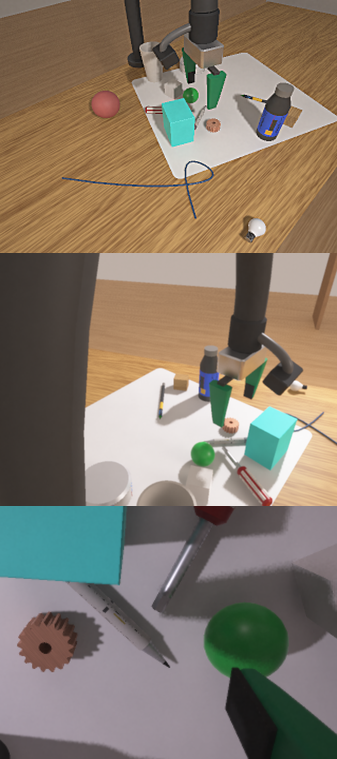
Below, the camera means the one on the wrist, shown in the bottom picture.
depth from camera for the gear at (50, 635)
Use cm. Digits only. 16.6
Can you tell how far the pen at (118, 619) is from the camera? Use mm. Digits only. 174
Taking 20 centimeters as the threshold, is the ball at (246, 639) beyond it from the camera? nope
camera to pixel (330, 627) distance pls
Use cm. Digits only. 17.3
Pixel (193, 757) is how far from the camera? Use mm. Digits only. 240
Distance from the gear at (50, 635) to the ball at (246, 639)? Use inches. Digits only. 4.1
